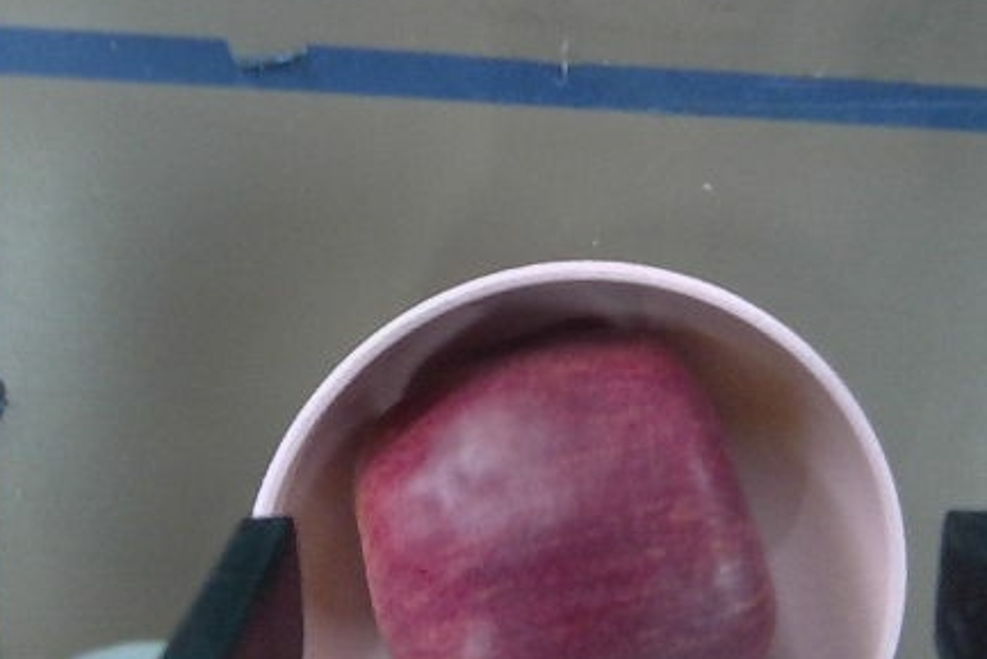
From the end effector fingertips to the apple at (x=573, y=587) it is 21 millimetres.
